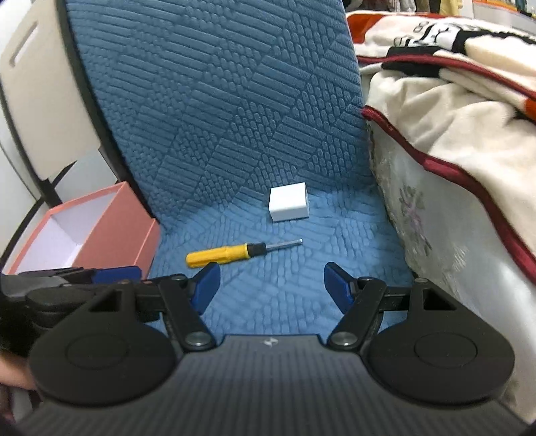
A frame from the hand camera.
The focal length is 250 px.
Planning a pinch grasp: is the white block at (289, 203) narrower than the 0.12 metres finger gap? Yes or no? Yes
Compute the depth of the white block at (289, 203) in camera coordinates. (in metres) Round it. Approx. 0.34 metres
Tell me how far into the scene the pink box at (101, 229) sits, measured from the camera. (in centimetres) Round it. Approx. 28 centimetres
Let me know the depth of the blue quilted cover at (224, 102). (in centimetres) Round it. Approx. 30 centimetres
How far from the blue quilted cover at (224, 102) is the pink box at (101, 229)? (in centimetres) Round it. Approx. 24 centimetres
